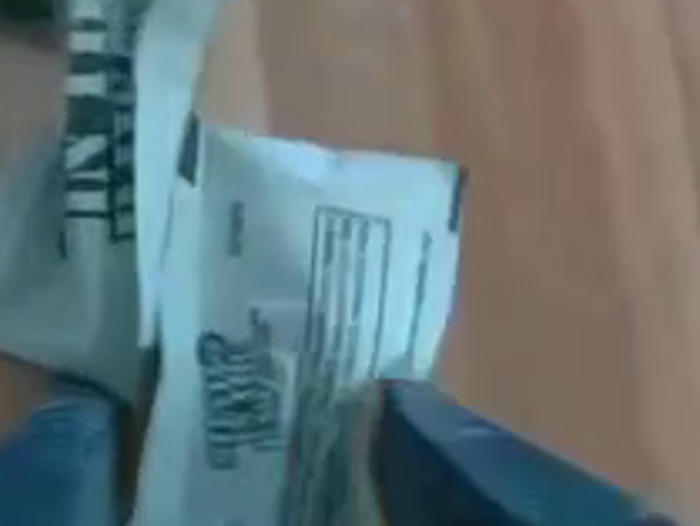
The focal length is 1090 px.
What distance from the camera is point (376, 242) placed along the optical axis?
0.101 meters

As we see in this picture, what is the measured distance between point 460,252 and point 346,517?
0.027 meters

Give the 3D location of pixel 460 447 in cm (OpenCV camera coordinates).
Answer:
(0.8, 1.5, 9.2)

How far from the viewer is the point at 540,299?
10.4cm

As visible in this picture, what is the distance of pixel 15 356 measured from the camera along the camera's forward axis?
0.097 metres

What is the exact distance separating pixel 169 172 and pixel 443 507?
1.44 inches

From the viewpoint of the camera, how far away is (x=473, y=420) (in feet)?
0.319

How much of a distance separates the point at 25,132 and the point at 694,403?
0.066 metres

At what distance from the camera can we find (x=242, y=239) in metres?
0.099

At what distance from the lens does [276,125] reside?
0.324 ft

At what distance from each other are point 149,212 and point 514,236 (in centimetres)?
3.3

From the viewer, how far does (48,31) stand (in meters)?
0.099

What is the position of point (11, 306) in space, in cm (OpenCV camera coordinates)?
(-3.1, 0.4, 9.6)

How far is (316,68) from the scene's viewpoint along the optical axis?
10.0 centimetres

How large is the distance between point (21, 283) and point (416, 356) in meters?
0.037

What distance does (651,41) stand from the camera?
0.106 meters

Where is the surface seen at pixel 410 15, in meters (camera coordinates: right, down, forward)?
(0.005, -0.023, 0.102)
